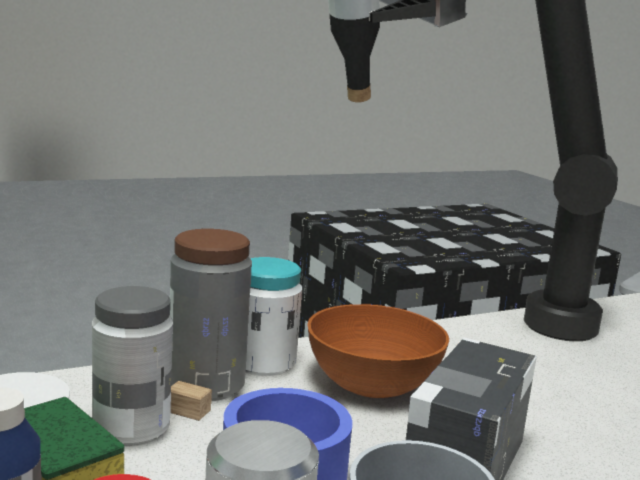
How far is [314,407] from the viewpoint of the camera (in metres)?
0.598

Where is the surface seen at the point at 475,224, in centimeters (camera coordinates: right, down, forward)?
(40.9, -4.1, 203.2)

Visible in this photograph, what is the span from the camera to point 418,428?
0.546m

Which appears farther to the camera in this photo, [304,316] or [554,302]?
[304,316]

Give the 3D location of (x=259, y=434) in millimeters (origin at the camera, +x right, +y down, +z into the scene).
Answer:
(-29, 94, 372)

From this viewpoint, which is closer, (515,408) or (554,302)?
(515,408)

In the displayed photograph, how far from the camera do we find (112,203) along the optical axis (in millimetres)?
4448

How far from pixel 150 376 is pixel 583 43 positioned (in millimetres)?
567

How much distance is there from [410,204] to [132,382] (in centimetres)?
453.9

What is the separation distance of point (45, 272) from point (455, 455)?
303.5 cm

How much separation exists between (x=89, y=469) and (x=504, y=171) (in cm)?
631.6

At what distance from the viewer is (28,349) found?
2.520m

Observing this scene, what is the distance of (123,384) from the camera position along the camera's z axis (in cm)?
57.7

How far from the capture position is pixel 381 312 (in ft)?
2.566

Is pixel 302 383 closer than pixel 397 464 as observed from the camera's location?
No

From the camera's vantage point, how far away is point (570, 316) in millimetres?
868

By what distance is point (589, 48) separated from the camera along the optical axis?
2.718 feet
